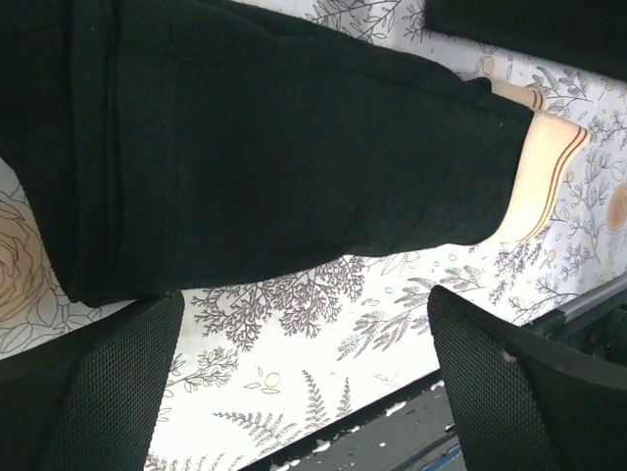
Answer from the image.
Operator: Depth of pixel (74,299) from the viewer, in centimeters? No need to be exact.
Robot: 12 centimeters
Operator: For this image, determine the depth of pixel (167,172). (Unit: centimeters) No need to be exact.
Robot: 12 centimeters
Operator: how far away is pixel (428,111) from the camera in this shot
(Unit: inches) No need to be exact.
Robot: 7 inches
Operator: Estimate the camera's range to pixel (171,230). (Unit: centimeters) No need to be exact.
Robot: 13 centimeters
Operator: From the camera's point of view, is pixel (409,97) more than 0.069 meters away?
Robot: yes
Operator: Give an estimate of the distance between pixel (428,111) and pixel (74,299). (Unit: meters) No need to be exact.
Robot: 0.14 meters
